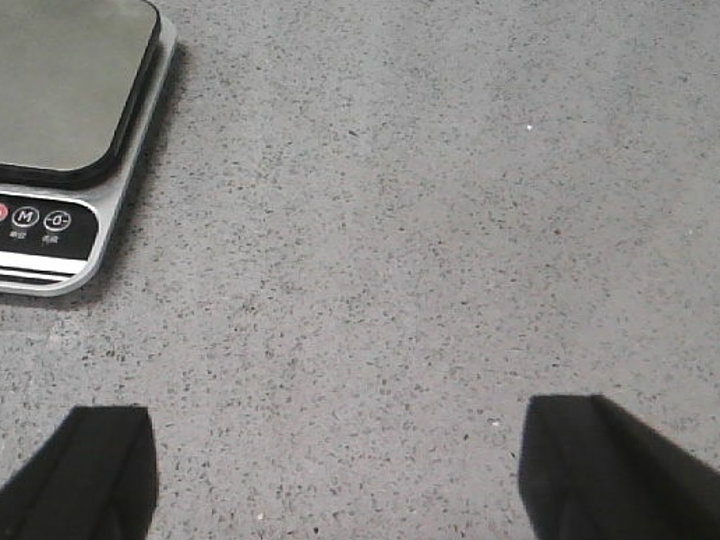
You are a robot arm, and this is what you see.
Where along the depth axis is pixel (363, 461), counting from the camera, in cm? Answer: about 28.8 cm
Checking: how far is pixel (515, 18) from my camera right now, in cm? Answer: about 49.0 cm
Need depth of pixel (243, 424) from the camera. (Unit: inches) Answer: about 11.4 in
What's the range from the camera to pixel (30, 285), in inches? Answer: about 11.5 in
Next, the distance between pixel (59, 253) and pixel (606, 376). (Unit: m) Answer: about 0.256 m
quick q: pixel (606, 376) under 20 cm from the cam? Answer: no
